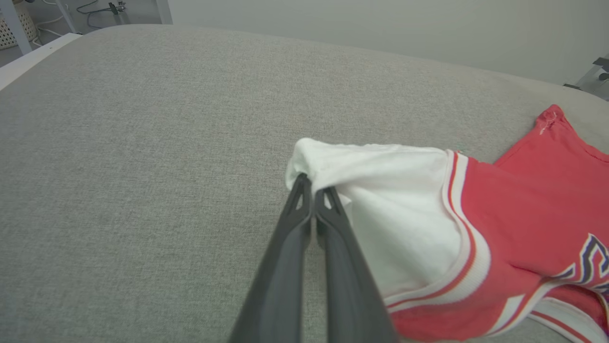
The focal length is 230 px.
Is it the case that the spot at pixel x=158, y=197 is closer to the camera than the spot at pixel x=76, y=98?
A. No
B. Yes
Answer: B.
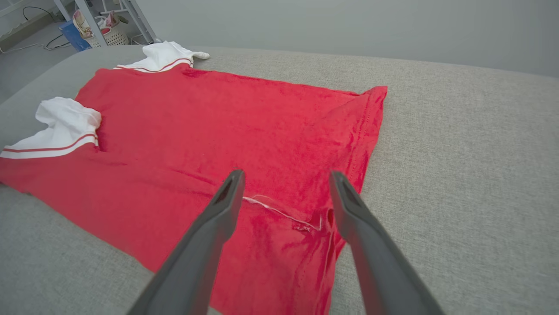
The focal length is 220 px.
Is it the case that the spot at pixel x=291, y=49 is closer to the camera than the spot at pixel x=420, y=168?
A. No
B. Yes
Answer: A.
